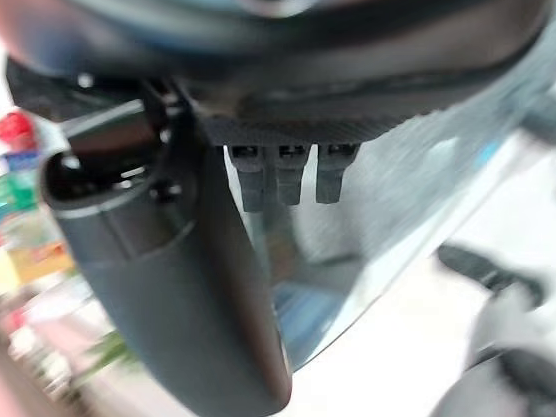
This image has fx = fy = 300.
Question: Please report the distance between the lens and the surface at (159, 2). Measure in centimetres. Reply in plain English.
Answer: The surface at (159, 2) has a depth from the camera of 3.9 centimetres.

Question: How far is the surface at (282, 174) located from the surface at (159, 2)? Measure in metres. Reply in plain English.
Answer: The real-world distance between the surface at (282, 174) and the surface at (159, 2) is approximately 0.111 metres.

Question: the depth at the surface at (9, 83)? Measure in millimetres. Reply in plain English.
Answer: The surface at (9, 83) lies at roughly 47 millimetres from the camera.

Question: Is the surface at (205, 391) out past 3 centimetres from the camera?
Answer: yes

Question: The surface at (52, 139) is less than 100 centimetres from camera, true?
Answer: yes

